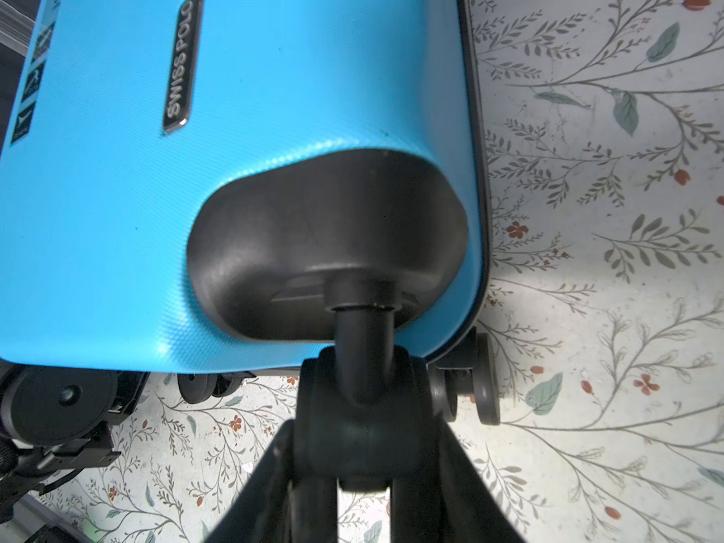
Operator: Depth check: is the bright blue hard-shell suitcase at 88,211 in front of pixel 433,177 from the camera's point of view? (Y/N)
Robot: N.
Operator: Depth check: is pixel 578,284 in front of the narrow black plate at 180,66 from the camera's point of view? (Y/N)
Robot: N.
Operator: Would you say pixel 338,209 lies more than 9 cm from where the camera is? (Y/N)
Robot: N.
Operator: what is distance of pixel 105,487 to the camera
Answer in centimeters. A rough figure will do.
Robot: 42 cm.
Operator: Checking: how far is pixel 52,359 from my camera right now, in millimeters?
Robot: 122 mm.
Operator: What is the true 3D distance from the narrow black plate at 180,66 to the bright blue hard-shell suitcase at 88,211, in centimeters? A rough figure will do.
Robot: 6 cm.
